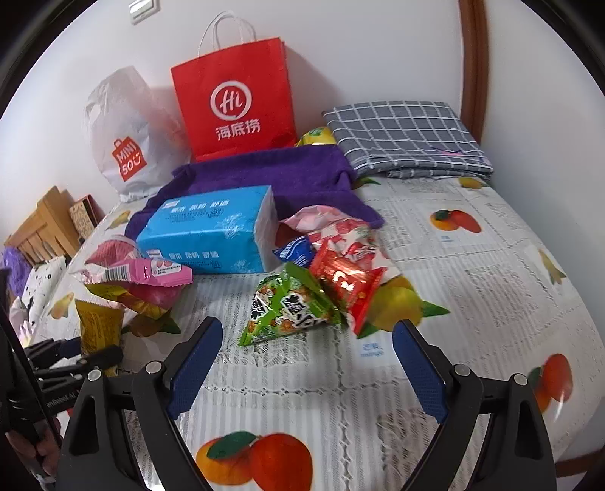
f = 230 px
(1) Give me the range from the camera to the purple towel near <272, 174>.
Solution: I'd say 40.9 cm.
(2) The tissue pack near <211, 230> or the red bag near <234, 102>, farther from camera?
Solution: That would be the red bag.
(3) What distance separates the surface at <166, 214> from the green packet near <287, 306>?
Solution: About 18.9 cm apart.
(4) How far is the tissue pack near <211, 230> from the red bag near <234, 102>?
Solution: I get 32.3 cm.
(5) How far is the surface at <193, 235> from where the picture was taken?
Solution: Looks like 20.9 cm.
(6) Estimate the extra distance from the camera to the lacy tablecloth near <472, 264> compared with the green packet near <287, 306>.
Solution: About 5.1 cm.
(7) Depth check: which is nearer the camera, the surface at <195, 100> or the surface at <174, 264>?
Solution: The surface at <174, 264> is nearer the lens.
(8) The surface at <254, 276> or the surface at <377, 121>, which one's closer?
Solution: The closer one is the surface at <254, 276>.
